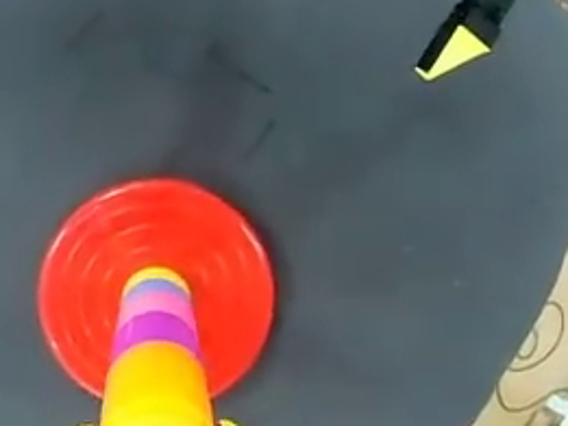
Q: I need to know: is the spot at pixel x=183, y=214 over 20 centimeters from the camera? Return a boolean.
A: True
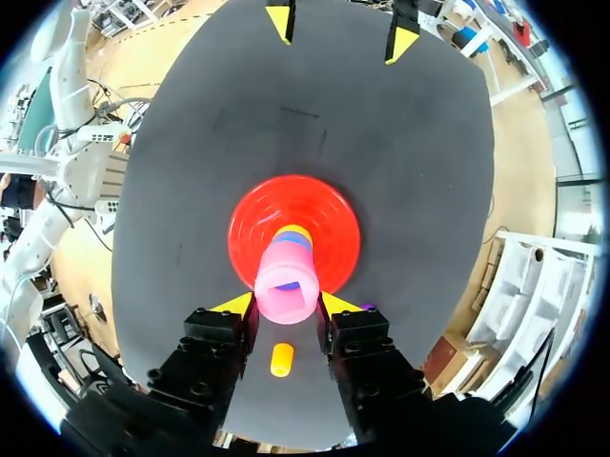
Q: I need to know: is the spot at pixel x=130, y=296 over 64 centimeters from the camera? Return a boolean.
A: False
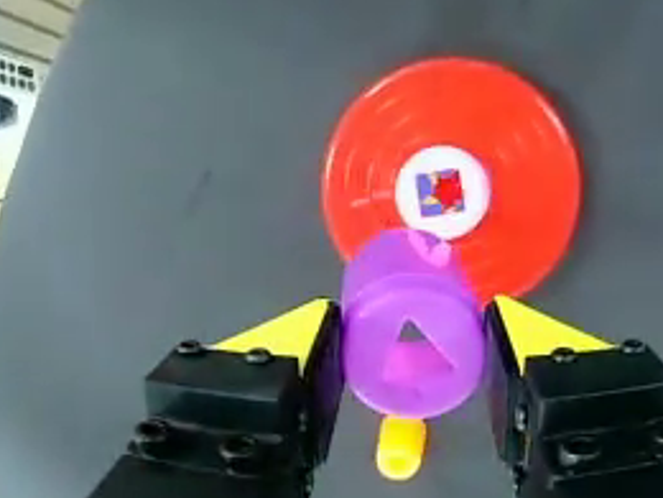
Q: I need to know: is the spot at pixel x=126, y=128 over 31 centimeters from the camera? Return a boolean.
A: True
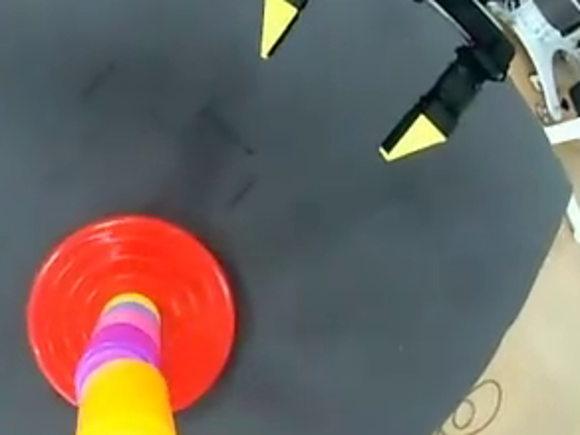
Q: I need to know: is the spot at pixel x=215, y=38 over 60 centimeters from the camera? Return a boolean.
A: False
